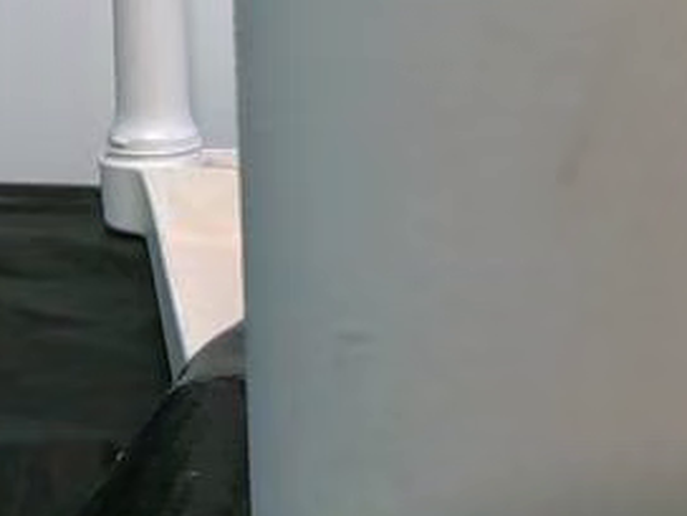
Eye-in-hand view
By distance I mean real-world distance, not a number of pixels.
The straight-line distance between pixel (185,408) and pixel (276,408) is 1.8 cm.
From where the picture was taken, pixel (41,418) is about 41.7 cm away.
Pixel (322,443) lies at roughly 5.8 cm from the camera.
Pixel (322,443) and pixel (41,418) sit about 38.2 cm from each other.
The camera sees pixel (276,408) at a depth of 6.0 cm.
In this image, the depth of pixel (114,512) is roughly 6.7 cm.
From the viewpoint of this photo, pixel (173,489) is 6.8 cm away.
